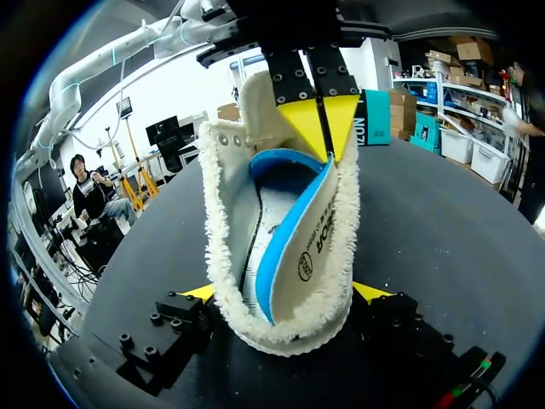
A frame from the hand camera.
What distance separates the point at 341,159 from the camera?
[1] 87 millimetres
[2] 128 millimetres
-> [1] 87 millimetres
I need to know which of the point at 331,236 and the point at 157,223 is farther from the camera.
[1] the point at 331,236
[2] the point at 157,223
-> [2] the point at 157,223
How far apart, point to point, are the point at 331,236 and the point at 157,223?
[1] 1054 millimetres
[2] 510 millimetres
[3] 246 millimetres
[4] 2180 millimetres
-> [3] 246 millimetres
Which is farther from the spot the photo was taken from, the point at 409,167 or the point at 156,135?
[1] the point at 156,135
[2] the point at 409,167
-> [1] the point at 156,135
